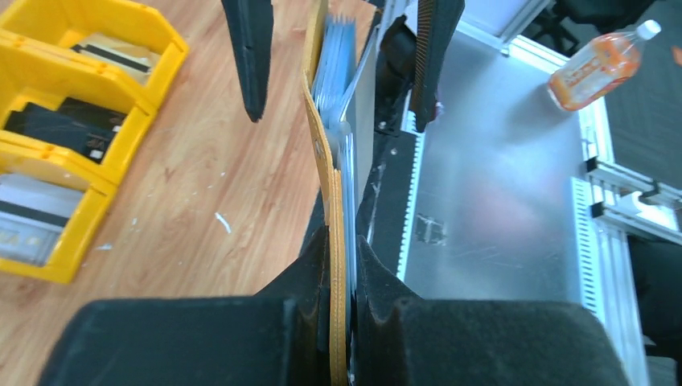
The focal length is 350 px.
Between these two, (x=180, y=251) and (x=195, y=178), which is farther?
(x=195, y=178)

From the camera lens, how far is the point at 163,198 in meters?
0.454

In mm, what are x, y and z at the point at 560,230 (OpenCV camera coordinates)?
(399, 63, 645)

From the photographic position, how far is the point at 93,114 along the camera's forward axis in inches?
17.88

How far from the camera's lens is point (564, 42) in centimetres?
228.7

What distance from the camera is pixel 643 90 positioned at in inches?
104.14

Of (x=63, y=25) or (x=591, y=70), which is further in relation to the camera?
(x=591, y=70)

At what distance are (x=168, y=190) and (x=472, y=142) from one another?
527mm

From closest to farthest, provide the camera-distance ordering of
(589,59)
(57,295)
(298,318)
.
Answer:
(298,318) → (57,295) → (589,59)

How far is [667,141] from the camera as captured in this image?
247.0 cm

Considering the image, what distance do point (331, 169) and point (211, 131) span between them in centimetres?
46.3

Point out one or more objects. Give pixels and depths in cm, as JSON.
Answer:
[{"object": "orange bottle", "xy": [603, 60], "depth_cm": 67.0}, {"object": "bins", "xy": [154, 96], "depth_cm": 46.3}, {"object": "mustard-yellow card holder", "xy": [326, 153], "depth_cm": 10.3}]

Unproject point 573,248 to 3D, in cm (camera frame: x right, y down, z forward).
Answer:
(42.0, 9.7, 63.8)

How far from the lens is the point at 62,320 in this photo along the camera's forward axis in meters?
0.373

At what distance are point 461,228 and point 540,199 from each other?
20.5 centimetres

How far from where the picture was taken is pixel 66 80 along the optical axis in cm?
42.5

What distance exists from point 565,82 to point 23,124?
94.4cm

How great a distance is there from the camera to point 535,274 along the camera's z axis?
590 millimetres
